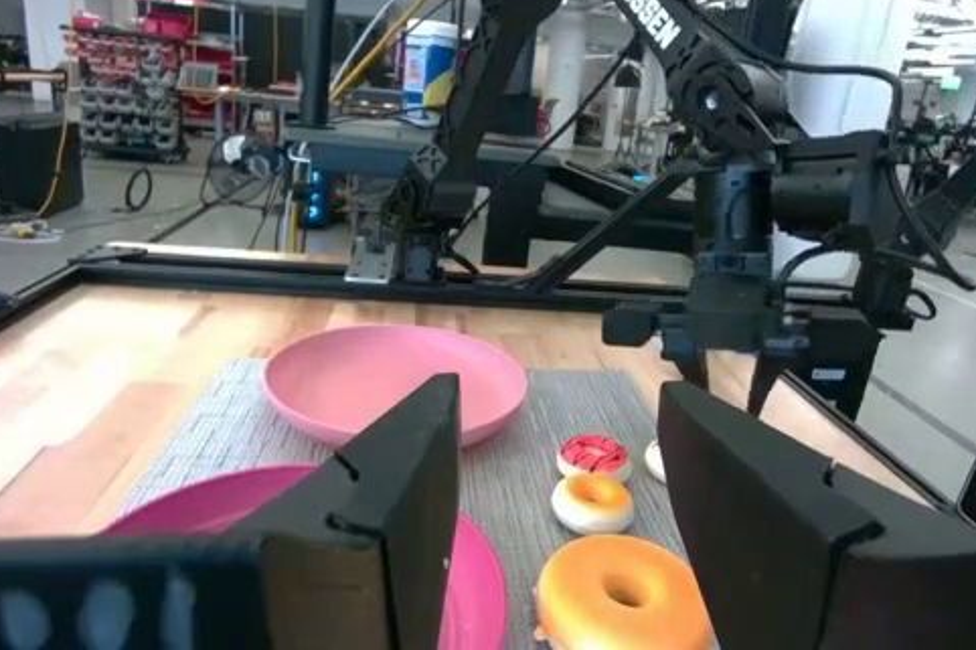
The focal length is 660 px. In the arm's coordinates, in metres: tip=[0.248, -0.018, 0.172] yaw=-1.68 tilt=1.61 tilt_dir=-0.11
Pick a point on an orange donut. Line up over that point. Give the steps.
Orange donut: pixel (622, 600)
Where the gripper would land: below the picture
Offset right in the picture: about 0.061 m
Offset up in the picture: about 0.149 m
Picture right, in the arm's axes = (cos(yaw), sin(yaw)) = (cos(-1.68), sin(-1.68)) = (-0.109, -0.994)
Picture up, in the arm's axes = (-sin(yaw), cos(yaw)) = (0.994, -0.109)
Move = offset right * picture right + offset up * picture up = 0.061 * (-0.109, -0.994) + 0.149 * (0.994, -0.109) = (0.141, -0.077) m
New position = tip + move = (0.248, -0.018) + (0.141, -0.077) = (0.389, -0.095) m
Length of the move = sqrt(0.141^2 + (-0.077)^2) = 0.161 m
Lined up before moving (within 0.02 m)? 0.161 >= 0.02, so no
